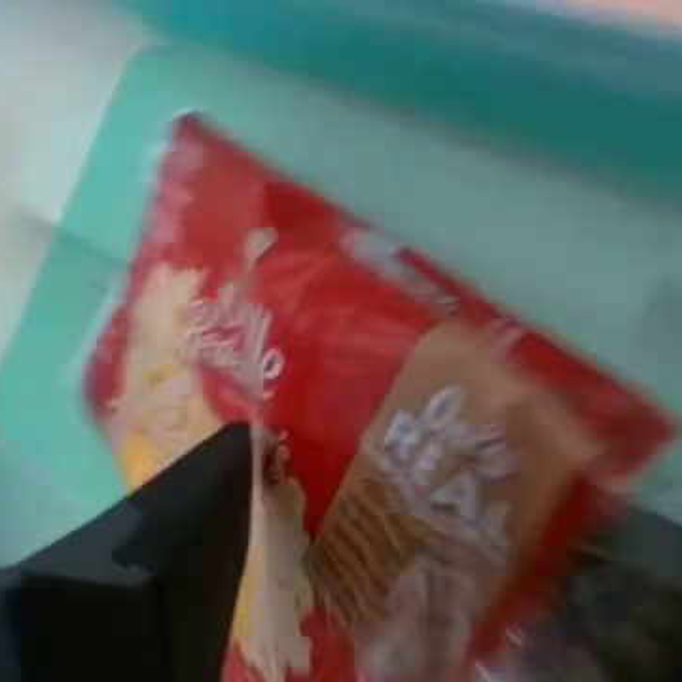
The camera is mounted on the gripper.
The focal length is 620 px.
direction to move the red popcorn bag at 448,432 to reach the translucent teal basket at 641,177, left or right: right
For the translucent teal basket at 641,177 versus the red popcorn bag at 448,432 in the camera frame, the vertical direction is up.
